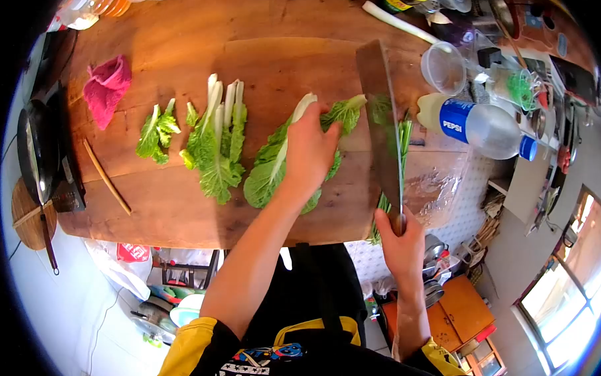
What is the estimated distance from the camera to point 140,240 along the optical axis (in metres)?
0.43

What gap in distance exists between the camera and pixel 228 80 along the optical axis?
0.29 metres

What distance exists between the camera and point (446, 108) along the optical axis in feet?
0.83

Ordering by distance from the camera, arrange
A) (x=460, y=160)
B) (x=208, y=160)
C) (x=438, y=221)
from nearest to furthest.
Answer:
(x=208, y=160)
(x=460, y=160)
(x=438, y=221)

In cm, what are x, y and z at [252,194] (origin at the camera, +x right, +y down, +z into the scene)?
(-8.9, 1.1, 37.6)

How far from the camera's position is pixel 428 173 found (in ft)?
1.39

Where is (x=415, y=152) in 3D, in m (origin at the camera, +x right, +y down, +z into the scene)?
(0.250, -0.078, 0.391)

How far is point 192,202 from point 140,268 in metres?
0.74

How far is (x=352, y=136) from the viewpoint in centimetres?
36.9

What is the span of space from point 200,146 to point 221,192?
0.307 ft

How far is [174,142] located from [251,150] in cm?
15.7

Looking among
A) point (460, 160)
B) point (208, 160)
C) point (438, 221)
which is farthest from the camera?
point (438, 221)

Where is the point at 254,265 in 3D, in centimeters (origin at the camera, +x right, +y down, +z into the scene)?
(-5.6, 9.3, 22.9)

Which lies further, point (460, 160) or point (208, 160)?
point (460, 160)

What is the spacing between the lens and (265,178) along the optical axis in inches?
14.36

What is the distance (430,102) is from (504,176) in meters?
2.12

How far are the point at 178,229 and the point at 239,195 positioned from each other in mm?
198

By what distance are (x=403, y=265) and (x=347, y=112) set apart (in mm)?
245

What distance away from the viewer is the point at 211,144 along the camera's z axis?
31.6cm

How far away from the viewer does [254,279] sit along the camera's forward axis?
22.8 centimetres

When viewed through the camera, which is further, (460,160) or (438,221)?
(438,221)

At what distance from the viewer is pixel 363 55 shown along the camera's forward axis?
29.0cm
